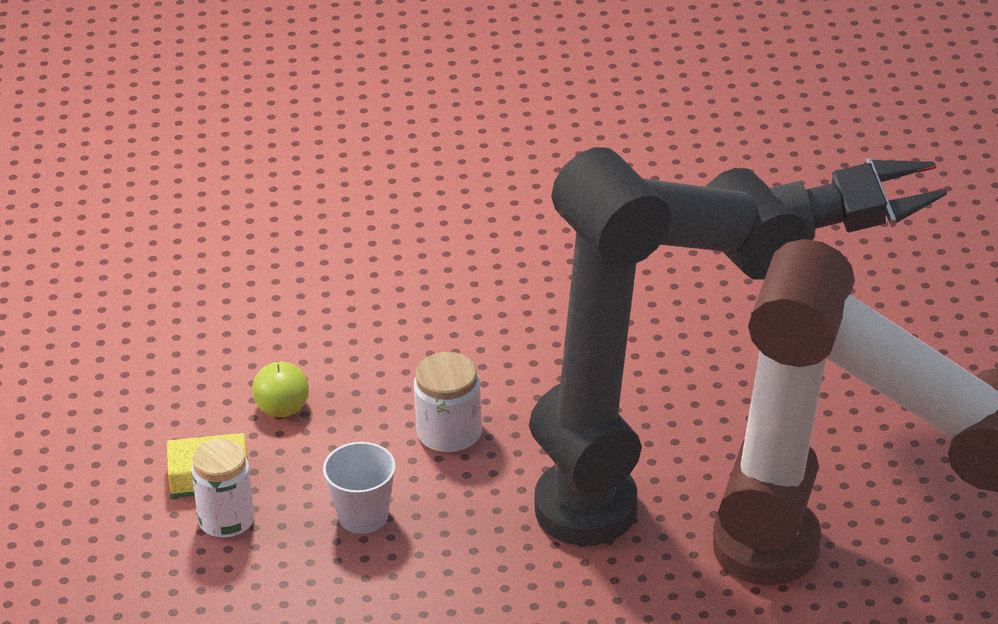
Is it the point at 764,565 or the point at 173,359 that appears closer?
the point at 764,565

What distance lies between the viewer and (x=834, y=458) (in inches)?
149.32

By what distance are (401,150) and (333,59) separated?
240mm

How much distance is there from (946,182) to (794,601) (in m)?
0.819

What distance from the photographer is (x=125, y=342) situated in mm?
3993

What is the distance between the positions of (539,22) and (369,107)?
0.311 meters

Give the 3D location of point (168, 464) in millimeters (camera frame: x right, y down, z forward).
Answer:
(-403, 186, 3761)

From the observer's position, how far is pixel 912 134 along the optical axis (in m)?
4.273

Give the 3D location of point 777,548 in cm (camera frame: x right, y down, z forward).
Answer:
(32.6, 27.6, 359.8)

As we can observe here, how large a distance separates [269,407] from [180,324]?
23.9cm

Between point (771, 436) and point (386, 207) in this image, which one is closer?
point (771, 436)

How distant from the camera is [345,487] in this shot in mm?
3742

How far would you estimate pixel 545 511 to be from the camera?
12.106 feet

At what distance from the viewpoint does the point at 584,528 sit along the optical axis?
12.038 ft

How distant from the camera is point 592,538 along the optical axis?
3679 mm

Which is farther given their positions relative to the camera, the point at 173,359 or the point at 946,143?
the point at 946,143

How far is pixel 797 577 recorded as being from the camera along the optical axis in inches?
143.05
